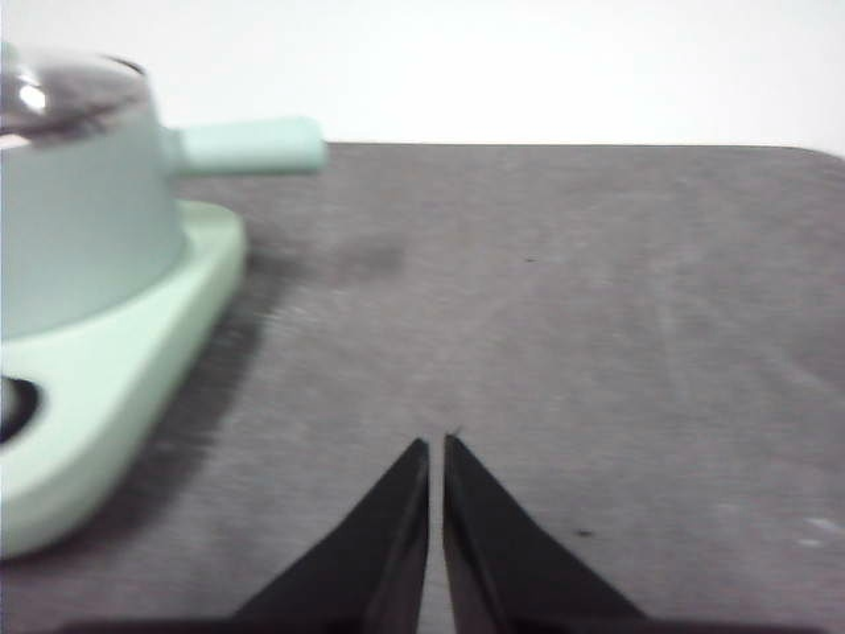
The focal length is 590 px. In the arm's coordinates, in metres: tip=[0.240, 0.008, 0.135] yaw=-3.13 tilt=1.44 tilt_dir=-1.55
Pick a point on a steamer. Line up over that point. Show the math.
Steamer: at (74, 198)
Where the gripper would land: below the image
Gap right in the image ≈ -0.155 m
Gap up in the image ≈ 0.155 m
Image right, in the arm's axes = (cos(yaw), sin(yaw)) = (cos(-3.13), sin(-3.13)) = (-1.000, -0.012)
Image up, in the arm's axes = (-sin(yaw), cos(yaw)) = (0.012, -1.000)
Move = gap right · image right + gap up · image up = -0.155 · (-1.000, -0.012) + 0.155 · (0.012, -1.000) = (0.157, -0.153) m
Target = tip + move = (0.240, 0.008) + (0.157, -0.153) = (0.397, -0.145) m
Distance to move = √(0.157² + (-0.153)²) = 0.219 m
Already lined up (within 0.02 m)? 0.219 ≥ 0.02, so no
